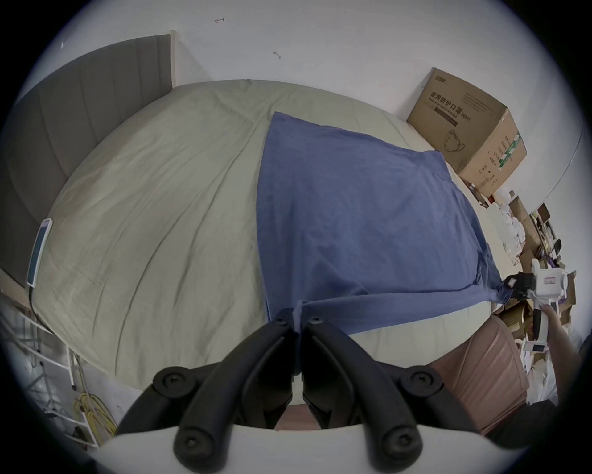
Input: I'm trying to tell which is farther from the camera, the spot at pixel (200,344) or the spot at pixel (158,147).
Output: spot at pixel (158,147)
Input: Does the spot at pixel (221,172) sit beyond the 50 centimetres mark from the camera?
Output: No.
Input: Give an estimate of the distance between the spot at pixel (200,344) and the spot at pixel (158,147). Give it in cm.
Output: 37.2
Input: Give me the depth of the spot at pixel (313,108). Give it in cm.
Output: 48.2
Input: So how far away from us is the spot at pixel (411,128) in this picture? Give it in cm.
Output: 77.5
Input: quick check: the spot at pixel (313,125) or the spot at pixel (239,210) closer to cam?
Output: spot at pixel (239,210)
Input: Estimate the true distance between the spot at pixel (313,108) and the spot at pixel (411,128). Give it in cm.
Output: 74.1
